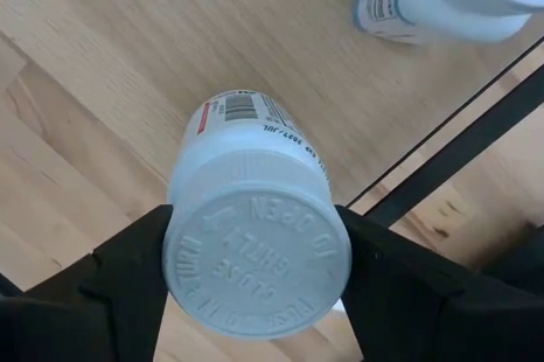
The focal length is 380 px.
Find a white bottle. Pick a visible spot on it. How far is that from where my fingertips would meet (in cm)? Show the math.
Where the fingertips would meet: at (253, 219), depth ≈ 10.9 cm
White bottle: at (258, 243), depth ≈ 8.5 cm
Forward = object depth − fingertip depth = 8.5 − 10.9 = -2.4 cm
Right of the fingertips ≈ -0.1 cm
Down from the fingertips ≈ 0.1 cm
Distance = √(forward² + right² + down²) = √((-2.4)² + (-0.1)² + 0.1²) = 2.4 cm
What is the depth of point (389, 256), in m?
0.074
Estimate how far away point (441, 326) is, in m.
0.060
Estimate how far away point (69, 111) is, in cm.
34.0
